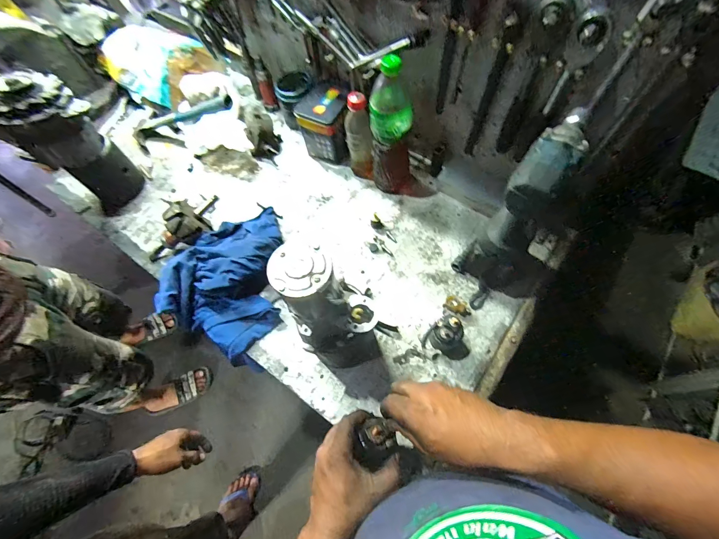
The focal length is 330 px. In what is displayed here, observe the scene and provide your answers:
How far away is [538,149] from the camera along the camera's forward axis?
0.405 m

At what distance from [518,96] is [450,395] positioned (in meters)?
0.473

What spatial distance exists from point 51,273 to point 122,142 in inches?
16.89

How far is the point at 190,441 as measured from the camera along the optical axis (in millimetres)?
702

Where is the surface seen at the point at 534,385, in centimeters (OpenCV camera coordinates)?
(88.9, 58.7, 168.4)

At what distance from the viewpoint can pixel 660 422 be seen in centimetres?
120.5

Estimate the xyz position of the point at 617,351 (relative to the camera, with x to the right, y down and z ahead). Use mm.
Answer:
(1098, 351, 1419)

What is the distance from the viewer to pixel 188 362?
1478 millimetres

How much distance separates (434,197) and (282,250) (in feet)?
1.496

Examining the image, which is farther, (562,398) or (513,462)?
(562,398)

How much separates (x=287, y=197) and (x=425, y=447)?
59.8cm

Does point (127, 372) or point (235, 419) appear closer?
point (127, 372)

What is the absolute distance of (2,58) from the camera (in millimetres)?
787

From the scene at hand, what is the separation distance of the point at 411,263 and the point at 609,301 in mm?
1312

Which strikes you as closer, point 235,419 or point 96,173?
point 96,173

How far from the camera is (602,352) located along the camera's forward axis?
1.450 meters

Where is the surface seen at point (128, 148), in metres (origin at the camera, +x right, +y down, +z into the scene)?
(-0.609, -0.319, 0.874)

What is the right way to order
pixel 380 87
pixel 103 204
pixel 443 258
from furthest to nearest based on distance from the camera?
1. pixel 103 204
2. pixel 443 258
3. pixel 380 87

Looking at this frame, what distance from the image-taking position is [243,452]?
1378 mm

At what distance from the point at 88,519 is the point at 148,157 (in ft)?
3.941

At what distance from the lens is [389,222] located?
71.5 centimetres

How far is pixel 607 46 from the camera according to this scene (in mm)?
408

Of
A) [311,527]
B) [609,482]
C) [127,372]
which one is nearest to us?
[609,482]
